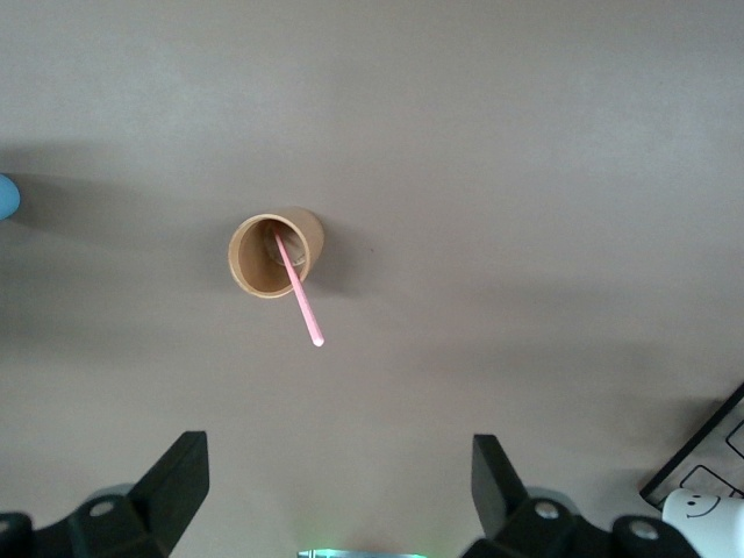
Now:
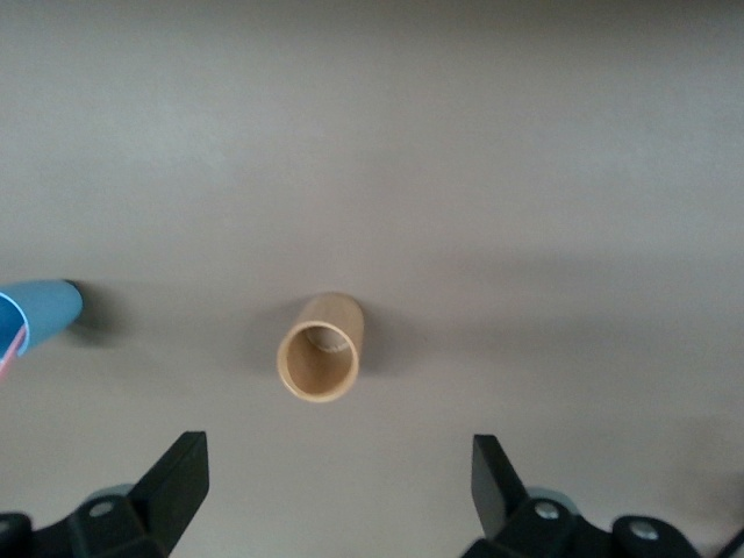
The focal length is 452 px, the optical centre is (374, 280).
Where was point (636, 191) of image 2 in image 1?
[584, 106]
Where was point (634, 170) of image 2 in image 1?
[583, 84]
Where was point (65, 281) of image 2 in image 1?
[4, 176]
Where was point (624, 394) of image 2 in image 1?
[567, 316]
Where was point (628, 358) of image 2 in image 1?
[572, 279]
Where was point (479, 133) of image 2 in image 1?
[430, 37]
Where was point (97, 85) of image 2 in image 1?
out of view
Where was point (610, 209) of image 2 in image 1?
[558, 124]
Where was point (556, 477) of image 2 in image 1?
[498, 399]
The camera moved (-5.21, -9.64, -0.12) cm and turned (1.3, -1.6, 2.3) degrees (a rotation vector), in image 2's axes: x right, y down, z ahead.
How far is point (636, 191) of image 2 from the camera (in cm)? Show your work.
Same point in image 1: (584, 106)
Lens distortion: small
With the camera's turn undone = (584, 106) rotated by (-1.3, 1.6, -2.3) degrees = (591, 107)
Disparity in y = 107 - 191 = -84 px
Pixels from centre = 107 - 280 = -173 px
Depth = (focal length * move down - pixels from centre * move ahead) / disparity = (452 * (-9.64) - (-173) * (-0.12)) / (-84) = (-4357.28 - 20.76) / (-84) = -4378.04 / (-84) = 52.1 cm
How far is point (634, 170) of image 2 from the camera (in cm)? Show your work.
Same point in image 1: (583, 84)
Lens distortion: small
With the camera's turn undone = (583, 84) rotated by (-1.3, 1.6, -2.3) degrees = (588, 85)
Disparity in y = 85 - 170 = -85 px
Pixels from centre = 85 - 280 = -195 px
Depth = (focal length * move down - pixels from centre * move ahead) / disparity = (452 * (-9.64) - (-195) * (-0.12)) / (-85) = (-4357.28 - 23.4) / (-85) = -4380.68 / (-85) = 51.5 cm
